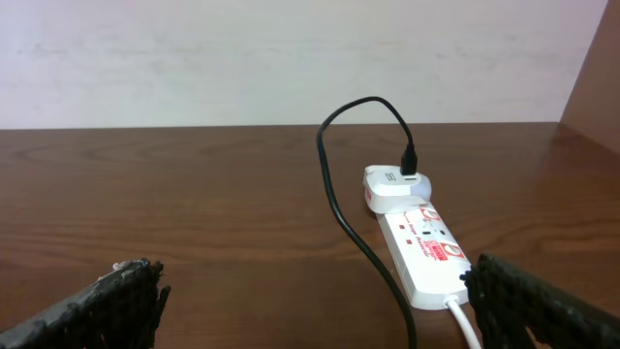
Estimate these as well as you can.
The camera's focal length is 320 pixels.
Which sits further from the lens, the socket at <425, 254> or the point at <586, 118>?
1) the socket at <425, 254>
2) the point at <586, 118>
2
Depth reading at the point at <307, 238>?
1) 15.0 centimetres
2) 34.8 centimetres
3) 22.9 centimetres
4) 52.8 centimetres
2
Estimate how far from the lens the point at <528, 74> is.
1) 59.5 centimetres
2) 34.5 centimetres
1
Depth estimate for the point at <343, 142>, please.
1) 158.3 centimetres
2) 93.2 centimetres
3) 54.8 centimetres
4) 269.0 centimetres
3
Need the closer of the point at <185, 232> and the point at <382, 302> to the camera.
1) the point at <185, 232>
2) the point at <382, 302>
2
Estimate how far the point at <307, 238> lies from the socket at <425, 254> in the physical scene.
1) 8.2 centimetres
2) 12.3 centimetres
2
